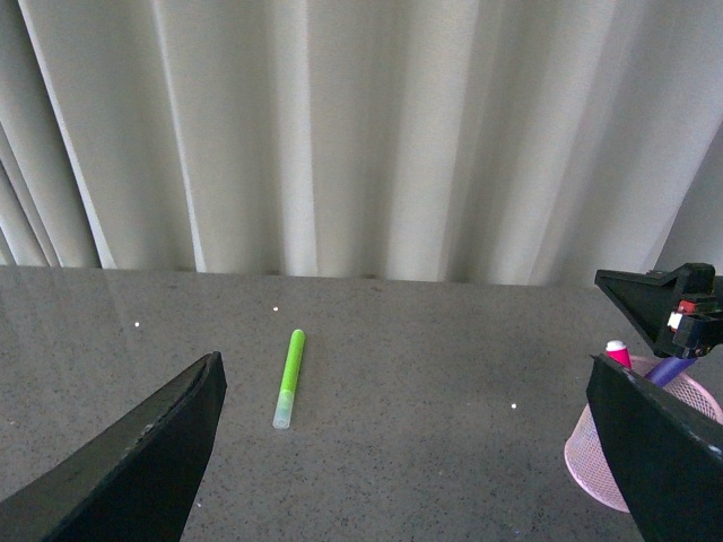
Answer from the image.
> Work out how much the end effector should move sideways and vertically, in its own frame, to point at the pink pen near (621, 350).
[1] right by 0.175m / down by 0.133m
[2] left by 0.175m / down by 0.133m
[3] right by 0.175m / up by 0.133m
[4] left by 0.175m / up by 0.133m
1
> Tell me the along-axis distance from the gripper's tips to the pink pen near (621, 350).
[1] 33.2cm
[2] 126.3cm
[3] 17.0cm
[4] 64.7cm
3
